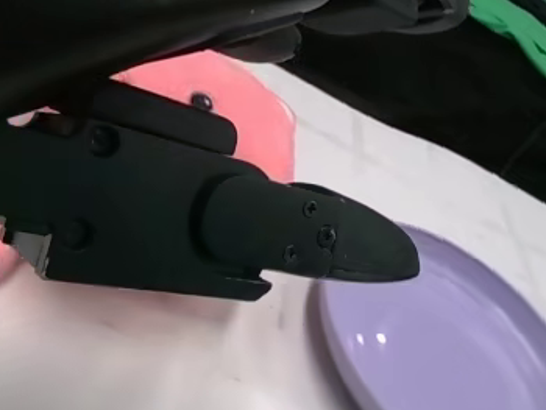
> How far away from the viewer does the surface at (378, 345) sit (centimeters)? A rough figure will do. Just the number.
35
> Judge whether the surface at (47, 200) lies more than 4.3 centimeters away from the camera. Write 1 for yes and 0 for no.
1
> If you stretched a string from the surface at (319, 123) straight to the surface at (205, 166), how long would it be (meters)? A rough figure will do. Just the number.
0.46
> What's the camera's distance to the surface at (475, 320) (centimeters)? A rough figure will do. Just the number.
41
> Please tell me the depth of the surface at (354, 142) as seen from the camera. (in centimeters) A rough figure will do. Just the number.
56
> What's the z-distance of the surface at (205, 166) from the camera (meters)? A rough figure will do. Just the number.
0.10
